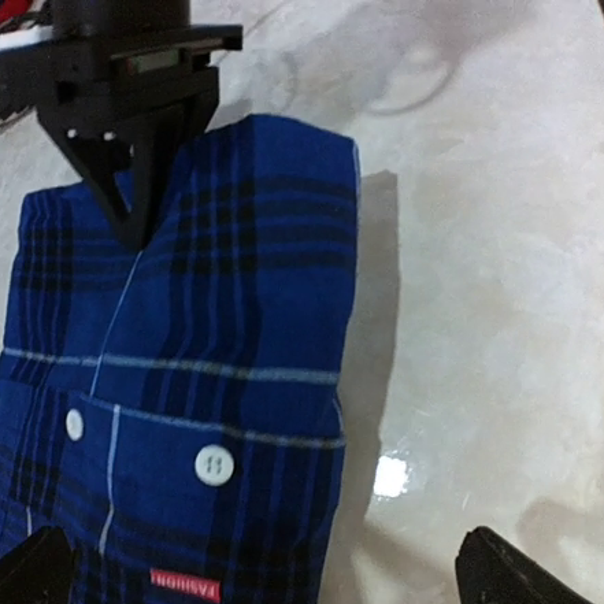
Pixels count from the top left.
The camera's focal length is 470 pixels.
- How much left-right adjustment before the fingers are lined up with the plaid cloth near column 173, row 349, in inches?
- left 1.3 inches
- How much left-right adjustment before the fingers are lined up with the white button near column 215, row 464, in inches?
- left 0.6 inches
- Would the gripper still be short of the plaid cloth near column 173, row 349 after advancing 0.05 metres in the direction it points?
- yep
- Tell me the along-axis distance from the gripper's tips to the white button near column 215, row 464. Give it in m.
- 0.050 metres
